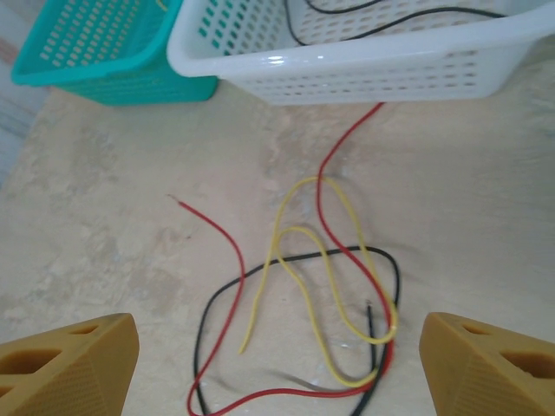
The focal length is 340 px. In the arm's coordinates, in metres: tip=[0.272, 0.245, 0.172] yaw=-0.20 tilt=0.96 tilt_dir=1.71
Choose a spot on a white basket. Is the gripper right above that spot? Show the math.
White basket: pixel (442, 55)
Going straight down, the gripper lands at: (380, 344)
Error right in the picture ~ 0.061 m
Error up in the picture ~ 0.126 m
Picture right, in the arm's axes = (cos(yaw), sin(yaw)) = (cos(-0.20), sin(-0.20)) = (0.980, -0.199)
Picture up, in the arm's axes = (-sin(yaw), cos(yaw)) = (0.199, 0.980)
Move = error right * picture right + error up * picture up = 0.061 * (0.980, -0.199) + 0.126 * (0.199, 0.980) = (0.085, 0.111) m
Target = tip + move = (0.272, 0.245) + (0.085, 0.111) = (0.357, 0.356) m
Length of the move = sqrt(0.085**2 + 0.111**2) = 0.140 m
Lined up (within 0.02 m)? 0.140 >= 0.02, so no
